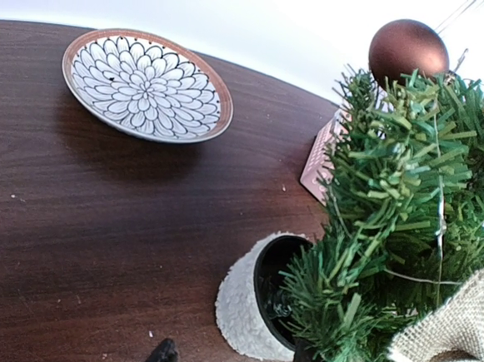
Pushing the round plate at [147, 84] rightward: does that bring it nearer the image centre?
yes
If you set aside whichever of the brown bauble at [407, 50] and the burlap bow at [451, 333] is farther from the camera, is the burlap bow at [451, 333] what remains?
yes
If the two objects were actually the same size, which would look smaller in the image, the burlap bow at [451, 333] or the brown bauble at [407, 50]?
the brown bauble
